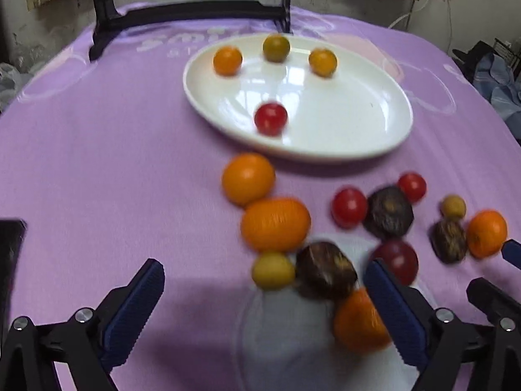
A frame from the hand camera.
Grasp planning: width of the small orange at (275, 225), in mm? Roughly 43 mm
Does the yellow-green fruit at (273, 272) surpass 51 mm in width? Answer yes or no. No
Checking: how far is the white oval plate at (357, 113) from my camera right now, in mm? Roughly 272 mm
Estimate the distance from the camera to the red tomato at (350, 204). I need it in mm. Roughly 176 mm
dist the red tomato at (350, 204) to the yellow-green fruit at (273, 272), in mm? Roughly 74 mm
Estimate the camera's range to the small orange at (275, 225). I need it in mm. Roughly 149 mm
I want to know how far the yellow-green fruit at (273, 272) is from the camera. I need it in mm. Roughly 147 mm
